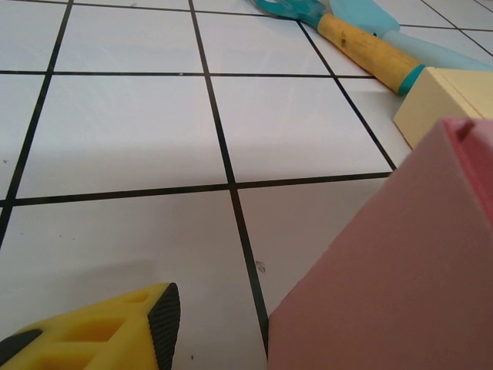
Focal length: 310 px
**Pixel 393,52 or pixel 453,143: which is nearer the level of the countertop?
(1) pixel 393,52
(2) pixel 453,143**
1

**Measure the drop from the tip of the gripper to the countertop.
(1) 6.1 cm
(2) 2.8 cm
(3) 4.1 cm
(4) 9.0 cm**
2

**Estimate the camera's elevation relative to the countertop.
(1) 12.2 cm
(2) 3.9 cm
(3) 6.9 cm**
1

